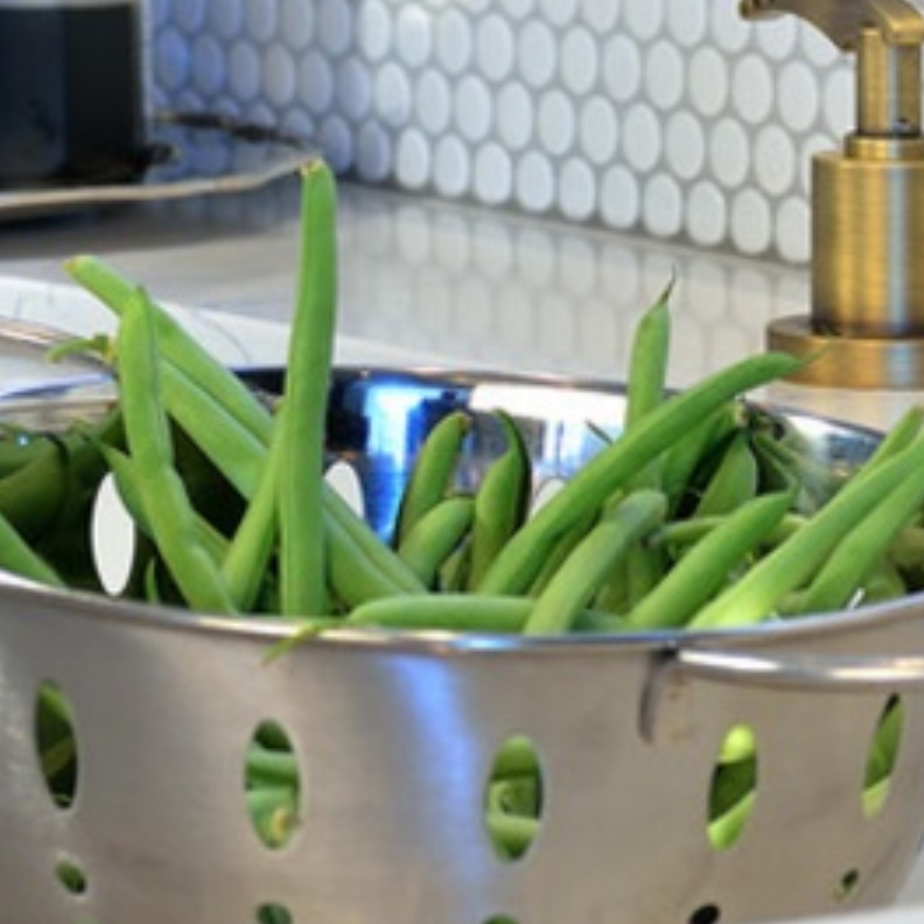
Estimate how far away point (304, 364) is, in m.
1.871
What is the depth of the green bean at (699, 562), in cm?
186.1
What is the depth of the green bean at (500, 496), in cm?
192.7
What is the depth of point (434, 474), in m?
1.976
